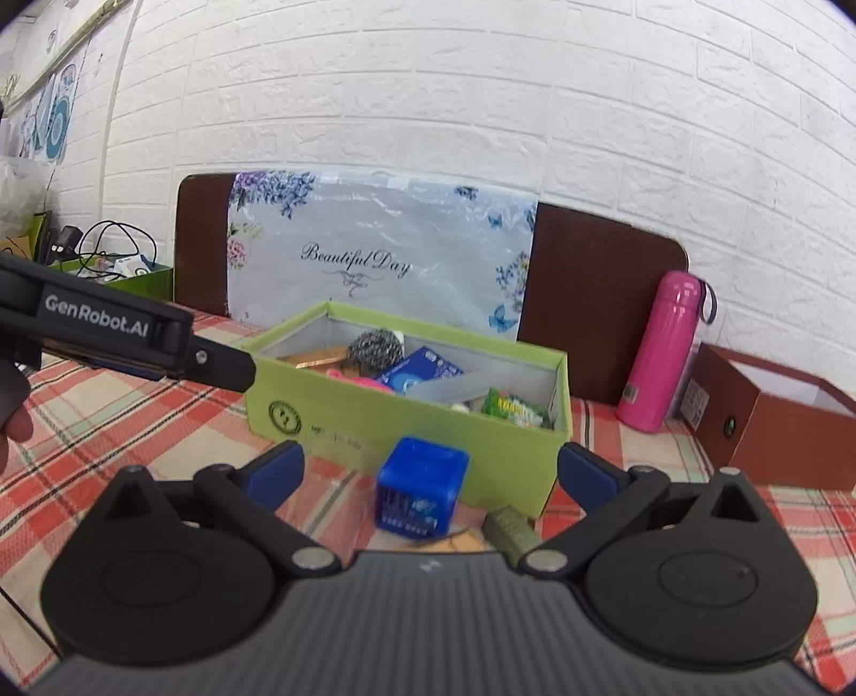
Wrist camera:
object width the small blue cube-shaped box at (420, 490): 0.055 metres
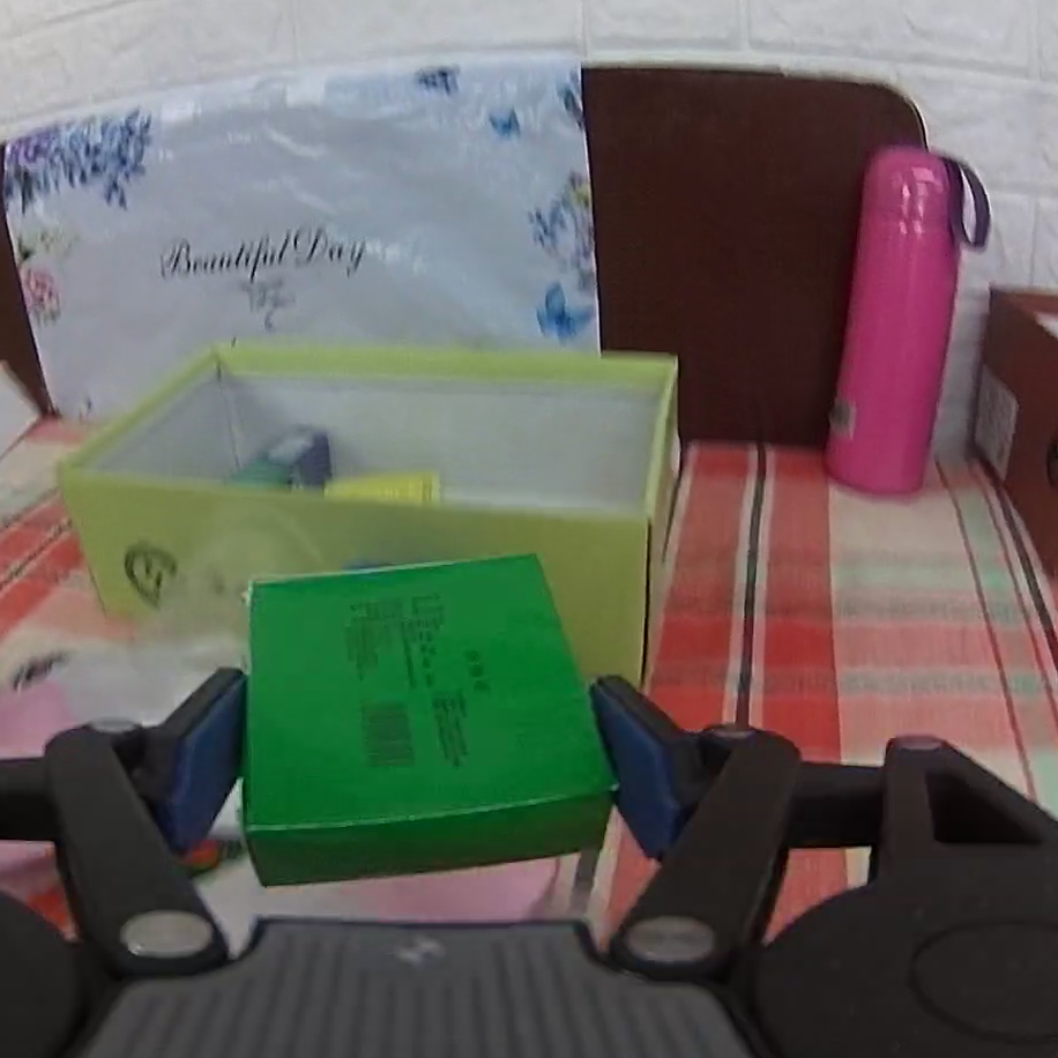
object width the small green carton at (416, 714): 0.052 metres
